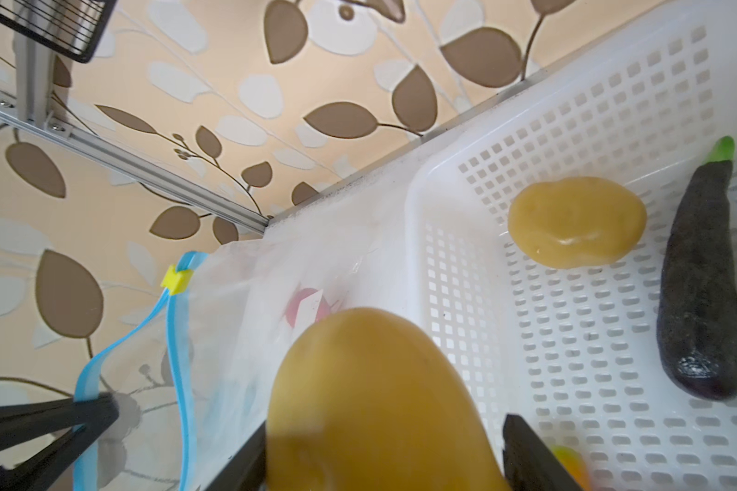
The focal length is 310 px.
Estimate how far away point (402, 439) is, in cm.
6.6
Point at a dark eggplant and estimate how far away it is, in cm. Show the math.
Pixel: (700, 330)
Endpoints: (691, 179), (705, 398)
Size in the image = sqrt((705 - 691)**2 + (398 - 179)**2) = 219 px
Real size ~ 13.5 cm
Depth = focal length * real size / size in the image = 310 * 13.5 / 219 = 19.1 cm
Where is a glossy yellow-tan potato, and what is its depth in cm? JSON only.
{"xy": [383, 469], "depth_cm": 6.3}
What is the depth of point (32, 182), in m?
0.539
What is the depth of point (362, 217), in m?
0.507
